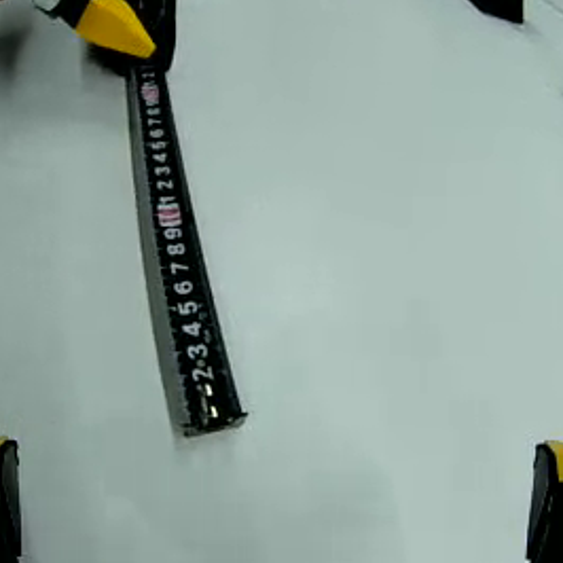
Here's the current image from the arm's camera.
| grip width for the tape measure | 3 cm |
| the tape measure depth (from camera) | 17 cm |
